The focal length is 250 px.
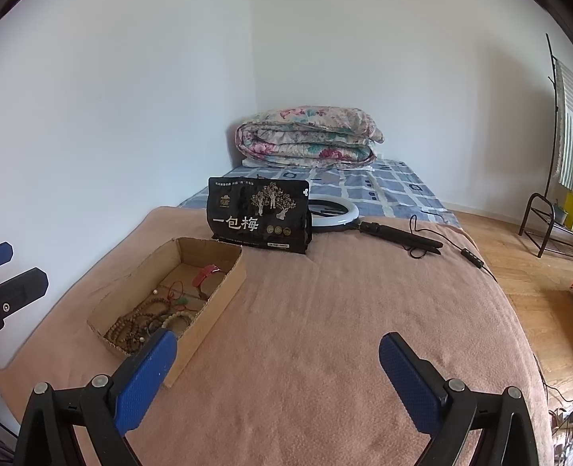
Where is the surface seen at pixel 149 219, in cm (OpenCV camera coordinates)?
(-42.7, -5.1, 68.3)

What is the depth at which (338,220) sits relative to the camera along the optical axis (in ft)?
1.940

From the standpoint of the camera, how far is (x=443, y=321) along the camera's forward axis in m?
0.325

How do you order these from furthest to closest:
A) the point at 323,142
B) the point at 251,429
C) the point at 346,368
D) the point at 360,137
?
the point at 323,142 > the point at 360,137 > the point at 346,368 > the point at 251,429

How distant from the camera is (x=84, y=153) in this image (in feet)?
1.434

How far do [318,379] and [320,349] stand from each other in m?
0.049

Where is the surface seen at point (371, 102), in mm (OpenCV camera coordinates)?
(574, -883, 1412)

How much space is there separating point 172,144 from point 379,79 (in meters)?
1.356

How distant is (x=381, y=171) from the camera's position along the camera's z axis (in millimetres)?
1243

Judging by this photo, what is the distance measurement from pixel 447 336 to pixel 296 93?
1638mm

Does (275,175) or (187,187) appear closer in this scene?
(187,187)

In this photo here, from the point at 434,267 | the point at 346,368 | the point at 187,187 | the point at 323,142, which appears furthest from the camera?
the point at 323,142

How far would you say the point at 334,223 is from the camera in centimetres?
58.4

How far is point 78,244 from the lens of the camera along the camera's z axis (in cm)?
45.1

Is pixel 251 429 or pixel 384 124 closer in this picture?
pixel 251 429

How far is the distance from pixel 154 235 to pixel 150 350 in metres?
0.616

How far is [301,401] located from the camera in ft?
0.776

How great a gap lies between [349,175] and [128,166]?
3.049 feet

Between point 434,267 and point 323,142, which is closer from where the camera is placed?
point 434,267

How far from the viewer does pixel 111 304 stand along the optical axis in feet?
1.027

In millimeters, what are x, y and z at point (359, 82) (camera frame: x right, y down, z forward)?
(488, -1015, 1364)

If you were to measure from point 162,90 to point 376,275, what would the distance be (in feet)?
2.864

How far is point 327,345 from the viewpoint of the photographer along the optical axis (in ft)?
1.012
